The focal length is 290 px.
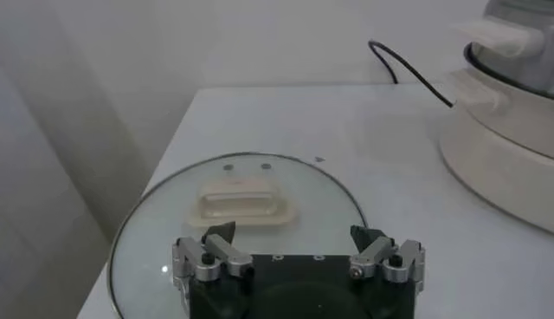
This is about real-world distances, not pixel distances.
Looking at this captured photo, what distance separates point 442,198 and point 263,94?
38.6cm

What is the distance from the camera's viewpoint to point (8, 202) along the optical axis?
496mm

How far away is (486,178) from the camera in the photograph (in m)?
0.337

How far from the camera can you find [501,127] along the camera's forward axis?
0.994 ft

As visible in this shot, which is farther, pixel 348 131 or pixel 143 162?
pixel 143 162

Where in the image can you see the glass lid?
[293,234]

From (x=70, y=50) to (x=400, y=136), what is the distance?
2.166ft

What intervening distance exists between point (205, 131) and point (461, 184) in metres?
0.398

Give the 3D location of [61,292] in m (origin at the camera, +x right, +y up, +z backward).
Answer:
(-0.463, -0.281, -0.602)

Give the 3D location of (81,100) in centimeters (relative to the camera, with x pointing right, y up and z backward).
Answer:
(-44.6, 13.7, -64.0)

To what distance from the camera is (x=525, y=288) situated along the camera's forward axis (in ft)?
0.883

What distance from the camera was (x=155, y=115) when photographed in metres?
0.665

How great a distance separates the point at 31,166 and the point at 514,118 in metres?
0.771

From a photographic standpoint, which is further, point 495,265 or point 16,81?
point 16,81

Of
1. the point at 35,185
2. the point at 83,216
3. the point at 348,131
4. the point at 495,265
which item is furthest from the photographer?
the point at 83,216

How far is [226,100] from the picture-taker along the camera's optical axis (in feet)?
1.904

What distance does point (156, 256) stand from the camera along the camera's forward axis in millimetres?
290

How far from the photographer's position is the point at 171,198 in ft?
1.164
